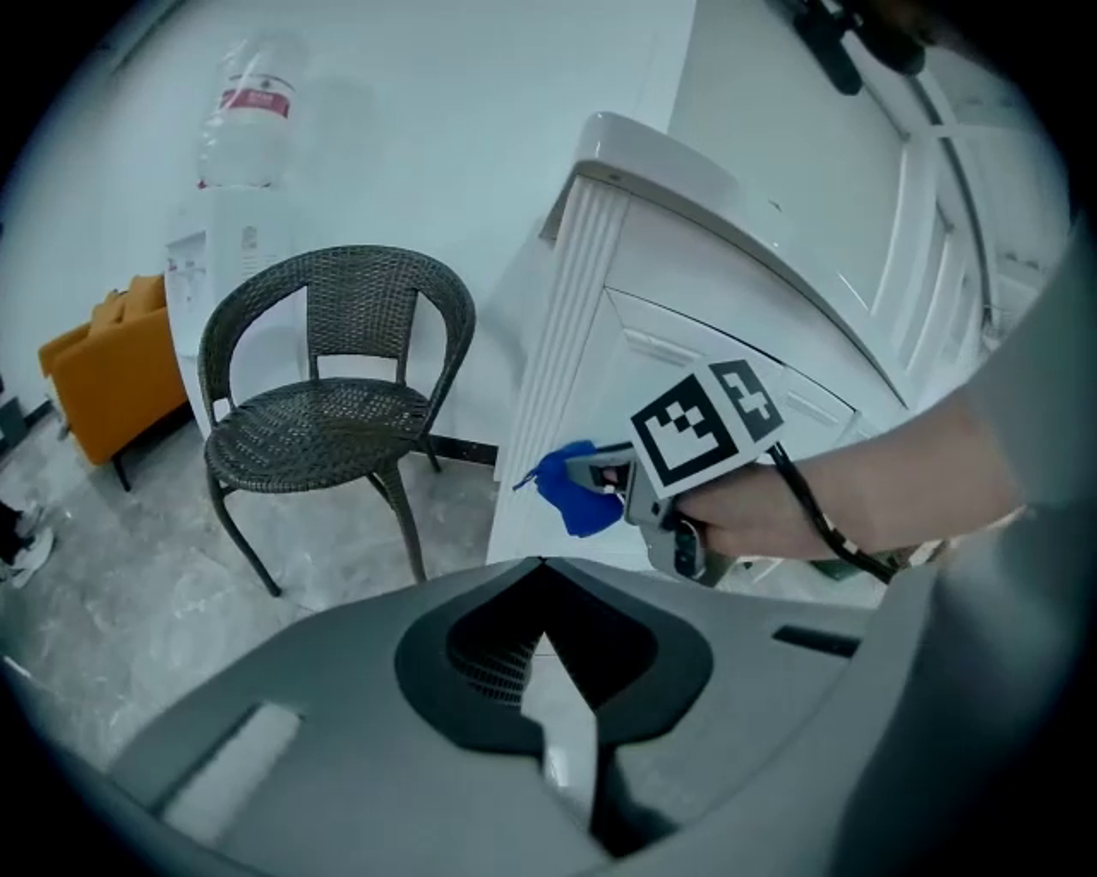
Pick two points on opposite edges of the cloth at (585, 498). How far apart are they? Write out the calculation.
Physical size ≈ 10.7 cm
Endpoints: (545, 457), (610, 523)
Apparent size = √((610 − 545)² + (523 − 457)²) = 93 px
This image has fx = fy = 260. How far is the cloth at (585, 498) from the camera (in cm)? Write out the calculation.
Depth = focal length × physical size / apparent size = 260 × 10.7 / 93 = 29.9 cm
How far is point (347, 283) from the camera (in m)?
0.470
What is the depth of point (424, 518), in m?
0.705
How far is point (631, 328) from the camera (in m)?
0.250
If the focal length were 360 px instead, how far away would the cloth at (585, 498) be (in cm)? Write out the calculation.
Depth = focal length × physical size / apparent size = 360 × 10.7 / 93 = 41.4 cm
